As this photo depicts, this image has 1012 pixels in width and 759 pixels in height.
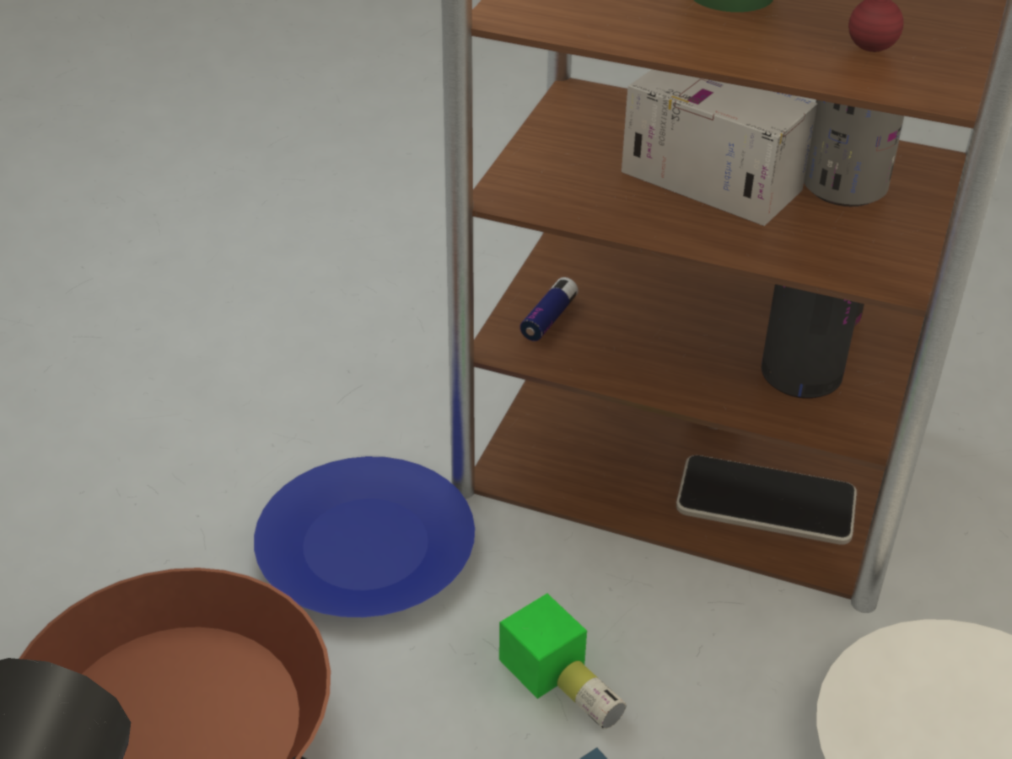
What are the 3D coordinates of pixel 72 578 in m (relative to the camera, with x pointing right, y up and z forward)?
(-0.363, -0.167, 1.151)

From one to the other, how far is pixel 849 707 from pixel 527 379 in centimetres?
35.7

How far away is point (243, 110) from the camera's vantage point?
1.76m

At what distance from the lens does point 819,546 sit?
118.0 cm

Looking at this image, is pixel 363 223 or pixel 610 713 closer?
pixel 610 713

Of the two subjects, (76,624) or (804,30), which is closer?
(804,30)

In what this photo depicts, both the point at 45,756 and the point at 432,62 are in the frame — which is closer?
the point at 45,756

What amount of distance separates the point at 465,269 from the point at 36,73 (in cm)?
101.8

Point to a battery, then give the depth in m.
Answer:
(591, 695), 1.035 m

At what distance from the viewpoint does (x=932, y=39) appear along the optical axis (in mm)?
939

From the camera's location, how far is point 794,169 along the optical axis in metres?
1.03

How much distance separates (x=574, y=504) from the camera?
1216 millimetres

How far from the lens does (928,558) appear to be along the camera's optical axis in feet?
3.87

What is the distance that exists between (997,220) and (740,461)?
1.777 feet

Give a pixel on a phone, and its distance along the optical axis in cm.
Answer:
(767, 499), 121.2 cm

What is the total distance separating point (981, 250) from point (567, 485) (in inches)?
24.06

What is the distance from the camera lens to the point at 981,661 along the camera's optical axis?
1079 mm

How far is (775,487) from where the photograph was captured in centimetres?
122.3

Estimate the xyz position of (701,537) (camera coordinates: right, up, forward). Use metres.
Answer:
(0.169, -0.137, 1.187)
